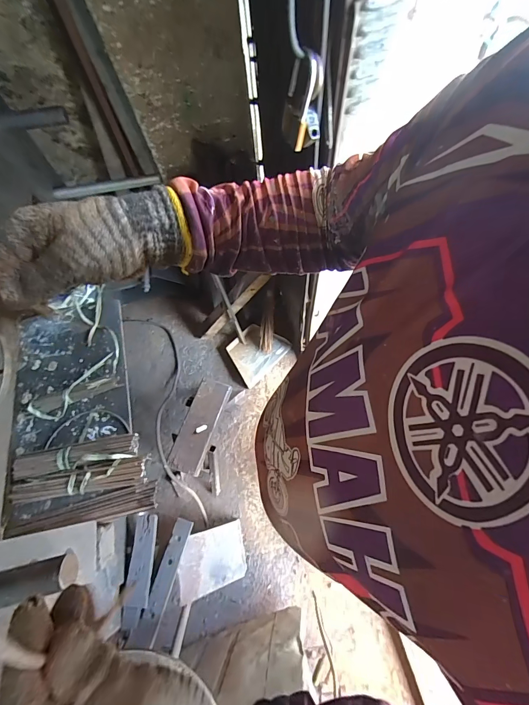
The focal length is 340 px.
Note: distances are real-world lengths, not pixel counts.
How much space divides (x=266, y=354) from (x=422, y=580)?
1.240m

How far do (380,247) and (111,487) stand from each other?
918mm

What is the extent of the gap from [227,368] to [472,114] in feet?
4.210

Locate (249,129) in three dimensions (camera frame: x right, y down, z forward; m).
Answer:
(-0.042, -0.678, 0.961)

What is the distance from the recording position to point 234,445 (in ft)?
4.371

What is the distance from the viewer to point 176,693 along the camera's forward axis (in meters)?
0.219

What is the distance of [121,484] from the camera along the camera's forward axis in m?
0.919

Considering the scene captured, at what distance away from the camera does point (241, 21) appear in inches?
27.70

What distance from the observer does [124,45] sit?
70.4 centimetres

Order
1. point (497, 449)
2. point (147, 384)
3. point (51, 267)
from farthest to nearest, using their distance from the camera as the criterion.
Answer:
point (147, 384) > point (51, 267) > point (497, 449)

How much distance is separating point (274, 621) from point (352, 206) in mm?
1188

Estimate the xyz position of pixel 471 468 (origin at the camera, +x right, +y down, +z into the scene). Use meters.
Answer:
(0.104, 0.056, 0.170)

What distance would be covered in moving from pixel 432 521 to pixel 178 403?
4.141ft

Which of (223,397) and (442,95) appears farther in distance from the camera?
(223,397)

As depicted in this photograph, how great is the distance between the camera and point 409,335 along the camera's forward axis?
198 mm

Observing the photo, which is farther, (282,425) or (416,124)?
(282,425)

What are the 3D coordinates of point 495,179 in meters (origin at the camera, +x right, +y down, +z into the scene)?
(0.119, -0.090, 0.159)

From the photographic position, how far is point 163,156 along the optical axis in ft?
3.176

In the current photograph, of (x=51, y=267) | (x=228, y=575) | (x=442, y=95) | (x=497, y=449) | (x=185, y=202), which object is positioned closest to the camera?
(x=497, y=449)

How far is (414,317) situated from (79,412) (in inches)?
40.53

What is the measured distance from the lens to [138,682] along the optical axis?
215 millimetres

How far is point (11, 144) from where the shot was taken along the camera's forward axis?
2.342 feet

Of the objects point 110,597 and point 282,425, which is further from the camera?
point 110,597
